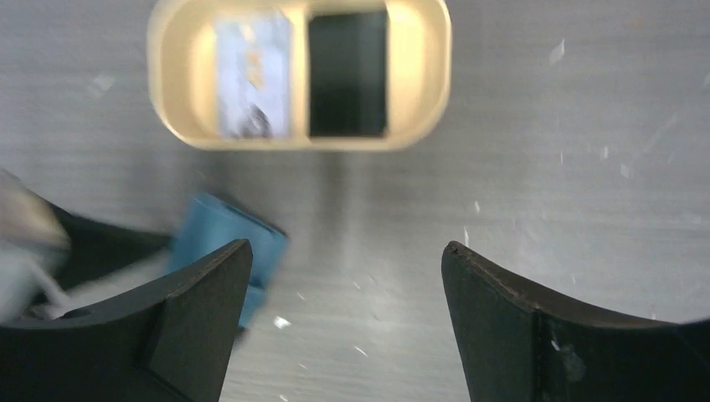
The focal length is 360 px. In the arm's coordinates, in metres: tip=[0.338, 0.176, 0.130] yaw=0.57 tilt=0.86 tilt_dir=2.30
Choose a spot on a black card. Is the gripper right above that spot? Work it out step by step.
Black card: pixel (347, 74)
Spot straight below the gripper: (375, 225)
Gap right in the picture ≈ -0.018 m
Gap up in the picture ≈ 0.107 m
Picture right, in the arm's axes = (cos(yaw), sin(yaw)) = (cos(0.57), sin(0.57)) = (0.842, 0.540)
Picture up, in the arm's axes = (-sin(yaw), cos(yaw)) = (-0.540, 0.842)
Move = gap right · picture right + gap up · picture up = -0.018 · (0.842, 0.540) + 0.107 · (-0.540, 0.842) = (-0.073, 0.080) m
Goal = tip + move = (0.338, 0.176) + (-0.073, 0.080) = (0.265, 0.256) m
Distance to move = √((-0.073)² + 0.080²) = 0.108 m
Lined up (within 0.02 m)? 0.108 ≥ 0.02, so no
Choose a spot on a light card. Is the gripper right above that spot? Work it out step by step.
Light card: pixel (253, 75)
Spot straight below the gripper: (375, 225)
Gap right in the picture ≈ -0.090 m
Gap up in the picture ≈ 0.110 m
Picture right, in the arm's axes = (cos(yaw), sin(yaw)) = (cos(0.57), sin(0.57)) = (0.842, 0.540)
Picture up, in the arm's axes = (-sin(yaw), cos(yaw)) = (-0.540, 0.842)
Move = gap right · picture right + gap up · picture up = -0.090 · (0.842, 0.540) + 0.110 · (-0.540, 0.842) = (-0.135, 0.044) m
Goal = tip + move = (0.338, 0.176) + (-0.135, 0.044) = (0.203, 0.220) m
Distance to move = √((-0.135)² + 0.044²) = 0.142 m
Lined up (within 0.02 m)? 0.142 ≥ 0.02, so no
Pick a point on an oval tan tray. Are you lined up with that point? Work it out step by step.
Oval tan tray: pixel (167, 93)
Spot straight below the gripper: (375, 225)
Gap right in the picture ≈ -0.136 m
Gap up in the picture ≈ 0.090 m
Picture right, in the arm's axes = (cos(yaw), sin(yaw)) = (cos(0.57), sin(0.57)) = (0.842, 0.540)
Picture up, in the arm's axes = (-sin(yaw), cos(yaw)) = (-0.540, 0.842)
Move = gap right · picture right + gap up · picture up = -0.136 · (0.842, 0.540) + 0.090 · (-0.540, 0.842) = (-0.163, 0.002) m
Goal = tip + move = (0.338, 0.176) + (-0.163, 0.002) = (0.175, 0.178) m
Distance to move = √((-0.163)² + 0.002²) = 0.163 m
Lined up (within 0.02 m)? 0.163 ≥ 0.02, so no
